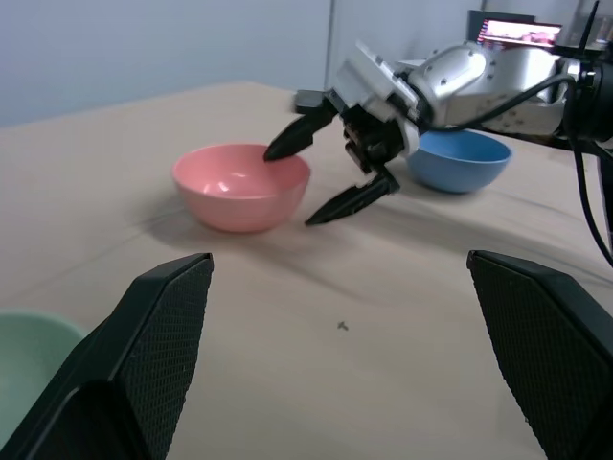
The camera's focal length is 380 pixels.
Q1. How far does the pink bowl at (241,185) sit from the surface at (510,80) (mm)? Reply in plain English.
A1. They're about 264 millimetres apart.

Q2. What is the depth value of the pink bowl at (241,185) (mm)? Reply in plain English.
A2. I'd estimate 403 millimetres.

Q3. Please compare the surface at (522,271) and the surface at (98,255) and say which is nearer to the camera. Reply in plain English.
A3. It's the surface at (522,271).

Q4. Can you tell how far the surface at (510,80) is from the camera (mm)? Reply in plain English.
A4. The depth is 294 millimetres.

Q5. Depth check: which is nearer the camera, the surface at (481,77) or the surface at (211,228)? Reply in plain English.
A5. Pretty sure it's the surface at (481,77).

